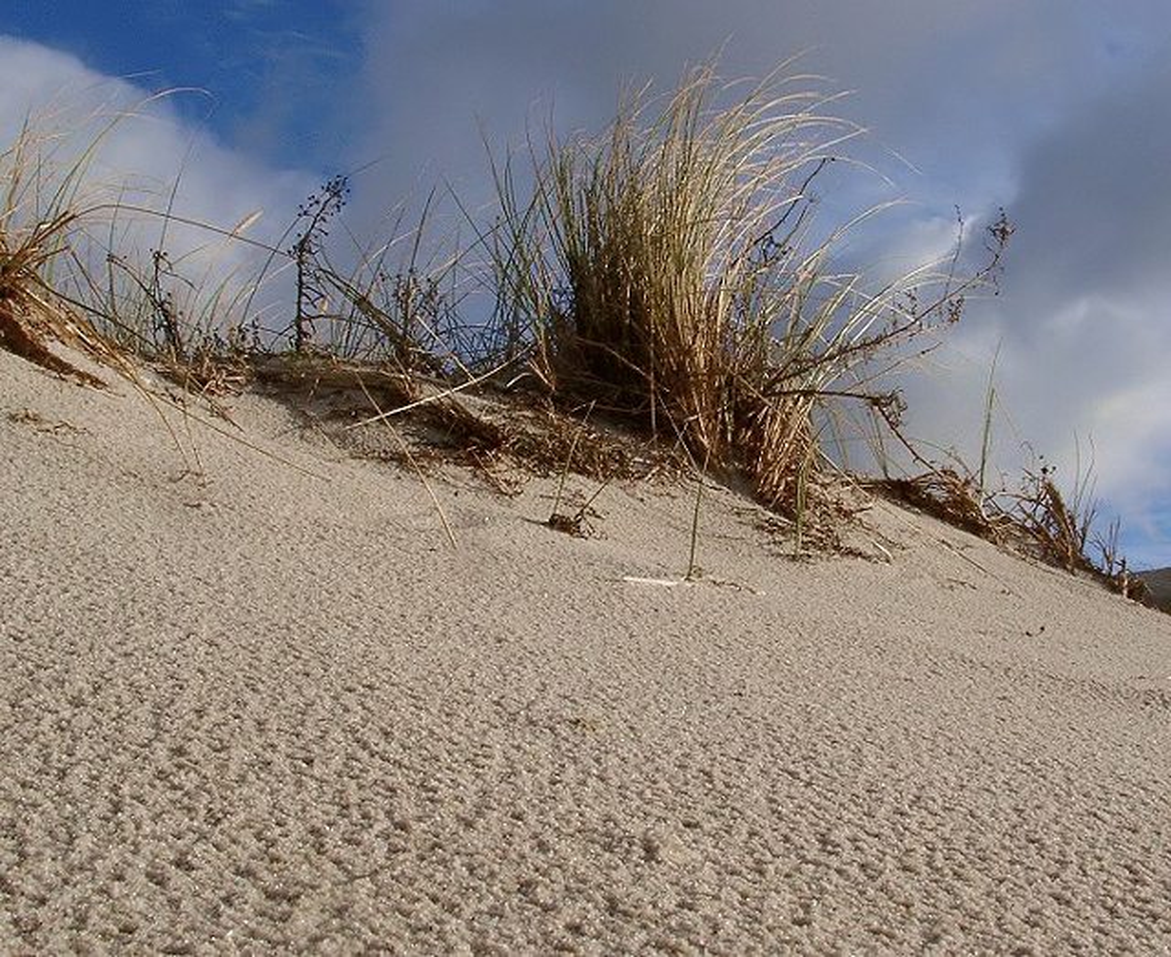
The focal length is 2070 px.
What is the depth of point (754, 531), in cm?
305.6
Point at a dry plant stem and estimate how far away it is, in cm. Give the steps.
Location: (432, 397)
Endpoints: (344, 430), (511, 363)
Size in pixels = √((511 − 344)² + (430 − 363)²) = 180 px
True size ≈ 27.0 cm
Depth = focal length × true size ÷ size in pixels = 2070 × 27.0 ÷ 180 = 310.5 cm
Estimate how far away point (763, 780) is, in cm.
194.9
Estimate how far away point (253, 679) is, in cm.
203.0
